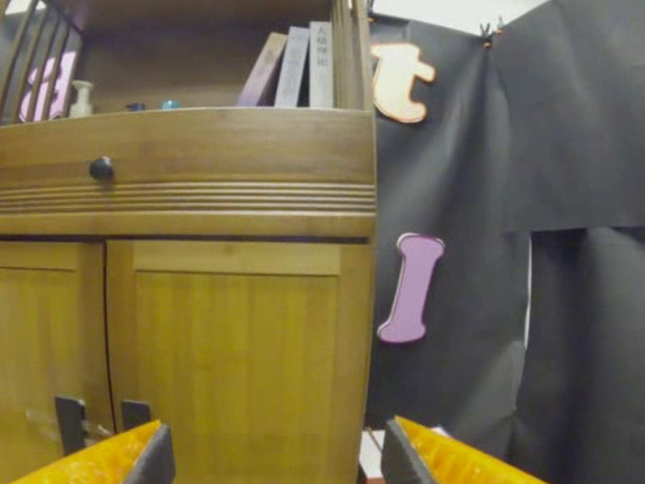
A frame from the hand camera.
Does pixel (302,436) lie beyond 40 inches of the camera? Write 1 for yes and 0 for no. 0
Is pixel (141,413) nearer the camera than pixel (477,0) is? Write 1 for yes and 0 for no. 1
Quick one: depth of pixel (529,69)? Its depth is about 39.1 inches.
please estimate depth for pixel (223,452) About 15.8 inches.
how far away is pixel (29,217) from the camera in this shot Close to 14.9 inches.
